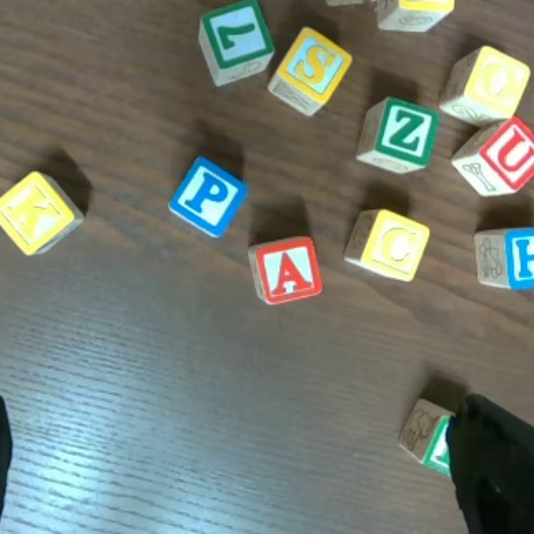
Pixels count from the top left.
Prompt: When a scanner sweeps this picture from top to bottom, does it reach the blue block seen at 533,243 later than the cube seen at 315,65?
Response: Yes.

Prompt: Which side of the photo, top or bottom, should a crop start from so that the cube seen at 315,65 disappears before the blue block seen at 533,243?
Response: Top.

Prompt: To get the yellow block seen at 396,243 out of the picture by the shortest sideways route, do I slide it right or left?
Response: Right.

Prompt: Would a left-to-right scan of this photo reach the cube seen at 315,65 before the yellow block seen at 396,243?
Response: Yes.

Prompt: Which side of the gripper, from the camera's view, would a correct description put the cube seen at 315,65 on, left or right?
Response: Right.

